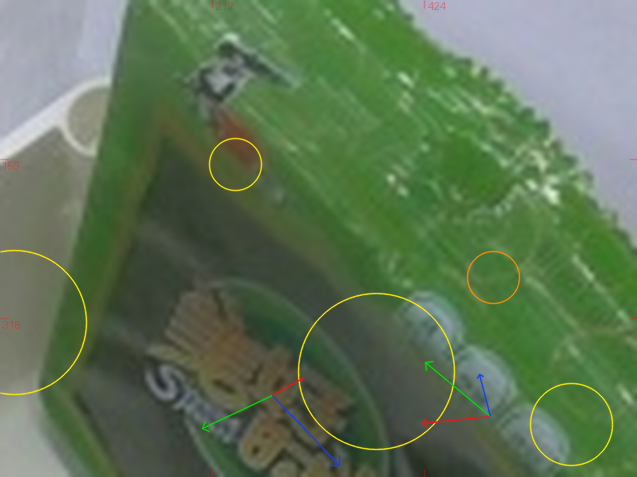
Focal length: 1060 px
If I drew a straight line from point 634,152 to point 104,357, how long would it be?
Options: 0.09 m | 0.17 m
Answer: 0.17 m
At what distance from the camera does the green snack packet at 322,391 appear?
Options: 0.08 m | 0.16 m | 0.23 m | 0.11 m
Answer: 0.16 m
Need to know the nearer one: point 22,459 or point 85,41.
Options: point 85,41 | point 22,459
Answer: point 22,459
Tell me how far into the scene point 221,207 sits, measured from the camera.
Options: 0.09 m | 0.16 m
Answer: 0.16 m
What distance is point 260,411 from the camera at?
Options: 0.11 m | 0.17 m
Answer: 0.17 m
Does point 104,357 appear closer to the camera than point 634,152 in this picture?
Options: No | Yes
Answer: Yes
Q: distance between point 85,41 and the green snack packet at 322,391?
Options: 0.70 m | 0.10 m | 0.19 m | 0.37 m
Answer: 0.19 m
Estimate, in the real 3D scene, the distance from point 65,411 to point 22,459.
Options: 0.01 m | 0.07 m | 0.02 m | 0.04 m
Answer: 0.04 m
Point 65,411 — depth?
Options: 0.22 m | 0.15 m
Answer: 0.22 m
